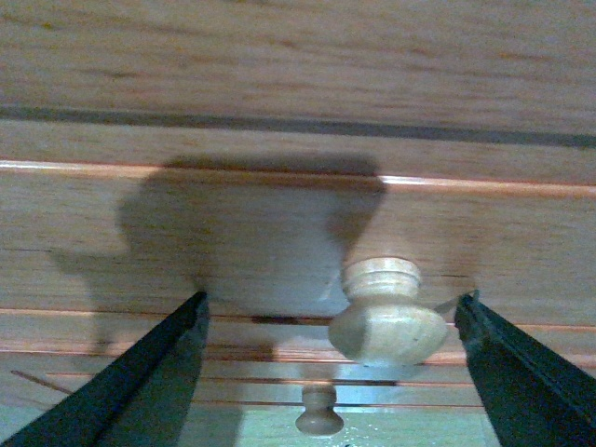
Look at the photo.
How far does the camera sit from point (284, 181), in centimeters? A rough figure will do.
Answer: approx. 6 centimeters
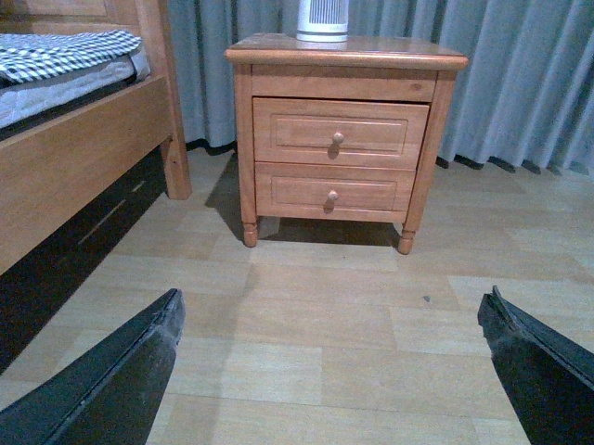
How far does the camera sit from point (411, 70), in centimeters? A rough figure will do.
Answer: approx. 72 centimeters
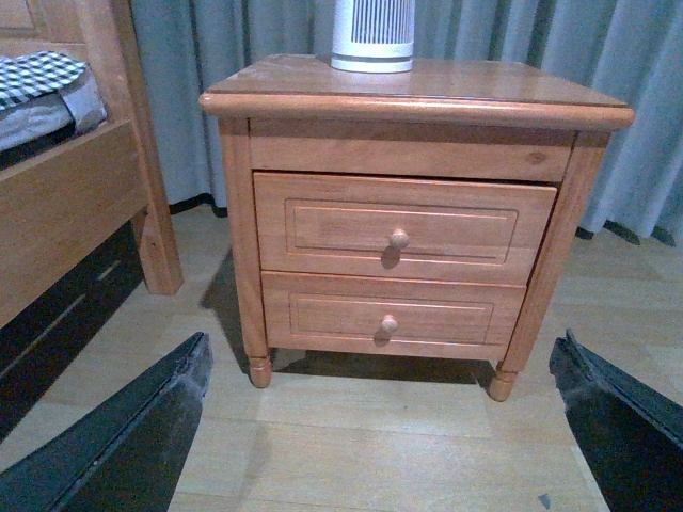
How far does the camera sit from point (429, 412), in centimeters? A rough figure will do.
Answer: approx. 68 centimeters
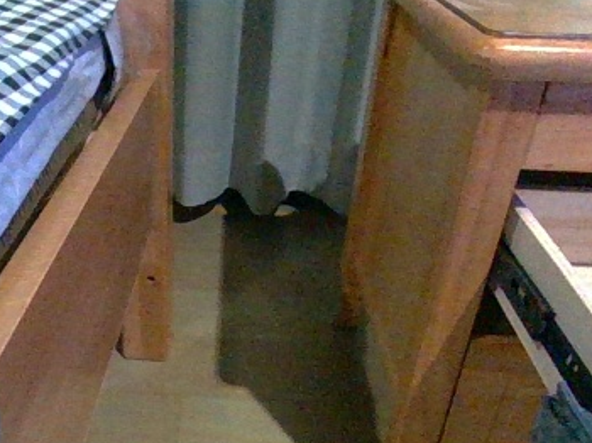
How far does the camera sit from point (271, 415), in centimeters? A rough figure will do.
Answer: approx. 79 centimeters
